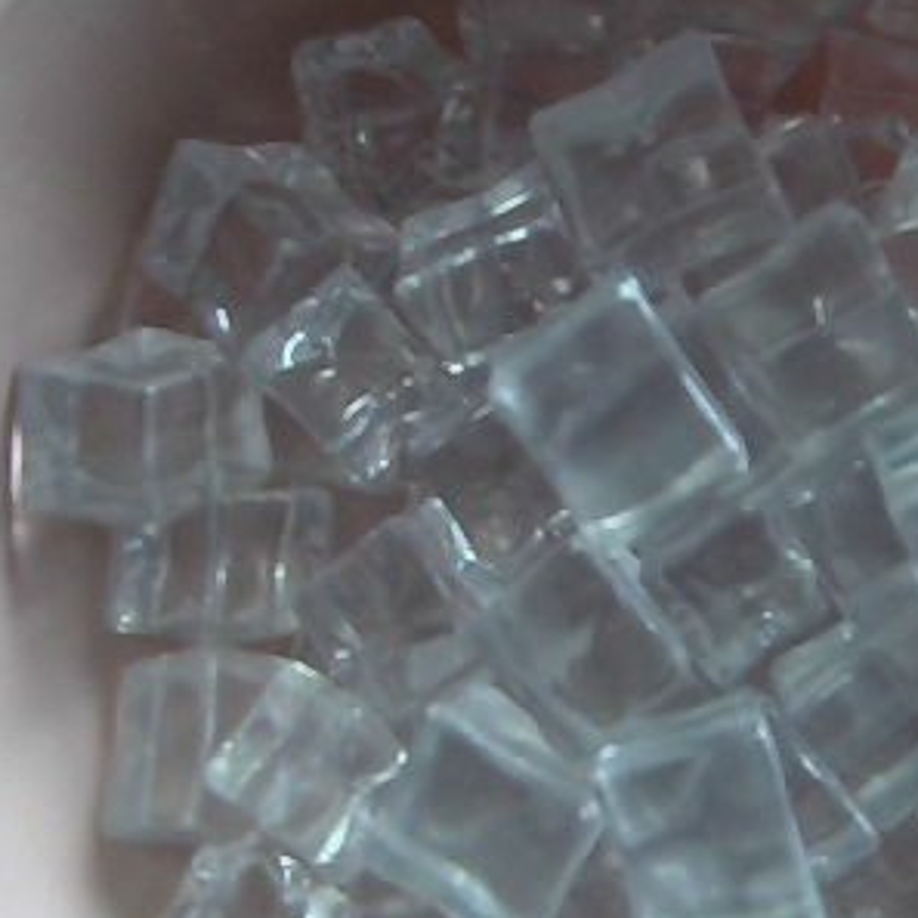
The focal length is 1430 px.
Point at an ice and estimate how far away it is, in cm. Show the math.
Pixel: (486, 823)
Endpoints: (406, 762), (574, 873)
Size in pixels = √((574 - 406)² + (873 - 762)²) = 201 px
Physical size ≈ 2.5 cm
Distance from the camera = focal length × physical size / size in pixels = 1430 × 2.5 / 201 = 17.8 cm
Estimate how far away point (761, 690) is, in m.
0.182
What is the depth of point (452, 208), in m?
0.187
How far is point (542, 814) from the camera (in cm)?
17.6
